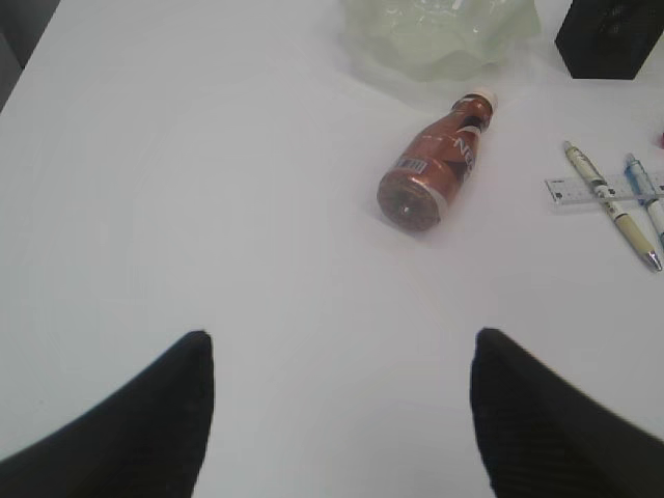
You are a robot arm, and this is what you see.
From the camera's viewpoint, the farther of pixel (111, 464) and pixel (106, 221) is pixel (106, 221).
The distance from the camera to pixel (282, 240) minus the distance to pixel (271, 374) comes out to 2.6in.
The distance from the camera to pixel (505, 315) is 15.0in.
Pixel (454, 430) appears at a camera distance of 13.0in.
